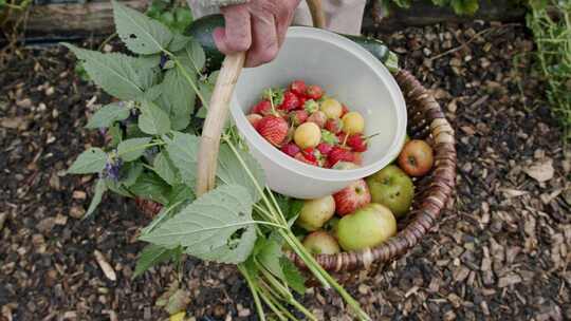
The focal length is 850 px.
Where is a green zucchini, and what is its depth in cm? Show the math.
Location: (217, 57)
Edge pixels: (185, 34), (394, 55)
Span in pixels = √((394 - 185)² + (55 - 34)²) = 210 px
Actual span ≈ 25.5 cm
Distance from the camera = focal length · actual span / span in pixels = 850 · 25.5 / 210 = 103.2 cm
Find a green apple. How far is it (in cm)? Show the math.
Location: (366, 227)
Edge pixels: (337, 239), (393, 215)
Span in pixels = √((393 - 337)² + (239 - 215)²) = 61 px
Actual span ≈ 7.4 cm
Distance from the camera = focal length · actual span / span in pixels = 850 · 7.4 / 61 = 103.1 cm
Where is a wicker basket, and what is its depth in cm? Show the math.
Location: (424, 188)
Edge pixels: (300, 267), (453, 134)
Span in pixels = √((453 - 300)² + (267 - 134)²) = 203 px
Actual span ≈ 25.0 cm
Distance from the camera = focal length · actual span / span in pixels = 850 · 25.0 / 203 = 104.7 cm
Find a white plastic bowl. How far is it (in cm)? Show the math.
Location: (338, 83)
Edge pixels: (266, 178), (370, 54)
Span in pixels = √((370 - 266)² + (178 - 54)²) = 162 px
Actual span ≈ 20.7 cm
Distance from the camera = focal length · actual span / span in pixels = 850 · 20.7 / 162 = 108.6 cm
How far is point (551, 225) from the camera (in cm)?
123.4
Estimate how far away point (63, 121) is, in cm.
127.6
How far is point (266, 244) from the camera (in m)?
0.88
